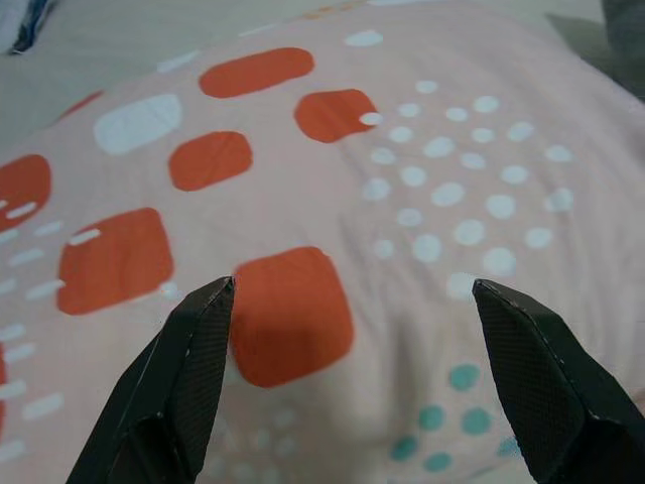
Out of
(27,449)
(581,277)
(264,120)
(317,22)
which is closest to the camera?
(27,449)

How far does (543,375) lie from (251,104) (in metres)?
0.219

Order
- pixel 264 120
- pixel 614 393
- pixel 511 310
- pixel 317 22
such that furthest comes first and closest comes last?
pixel 317 22
pixel 264 120
pixel 511 310
pixel 614 393

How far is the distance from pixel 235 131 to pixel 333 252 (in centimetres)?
9.6

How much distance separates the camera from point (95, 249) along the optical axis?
0.672 ft

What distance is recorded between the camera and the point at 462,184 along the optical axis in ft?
0.702

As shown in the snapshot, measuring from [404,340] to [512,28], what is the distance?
9.33 inches

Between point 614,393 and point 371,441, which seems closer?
point 614,393

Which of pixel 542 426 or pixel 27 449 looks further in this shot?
pixel 27 449

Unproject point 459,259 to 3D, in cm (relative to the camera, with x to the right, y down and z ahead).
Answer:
(6.6, 1.1, 19.7)

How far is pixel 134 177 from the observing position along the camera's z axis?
0.227m

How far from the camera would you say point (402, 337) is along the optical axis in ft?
0.615

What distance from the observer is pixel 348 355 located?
0.183 meters

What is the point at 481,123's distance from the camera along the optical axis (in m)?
0.234

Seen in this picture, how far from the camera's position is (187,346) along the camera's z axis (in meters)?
0.077

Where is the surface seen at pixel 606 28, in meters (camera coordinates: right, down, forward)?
(0.286, -0.212, 0.413)

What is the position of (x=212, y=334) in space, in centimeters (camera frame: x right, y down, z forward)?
(-2.5, 2.2, 9.2)

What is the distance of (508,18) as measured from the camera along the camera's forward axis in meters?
0.295

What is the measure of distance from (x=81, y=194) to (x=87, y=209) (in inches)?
0.54

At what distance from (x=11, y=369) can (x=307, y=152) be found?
17.3cm

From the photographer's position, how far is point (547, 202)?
20.8 cm

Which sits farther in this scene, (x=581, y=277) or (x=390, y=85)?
(x=390, y=85)

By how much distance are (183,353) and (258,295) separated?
0.114 m
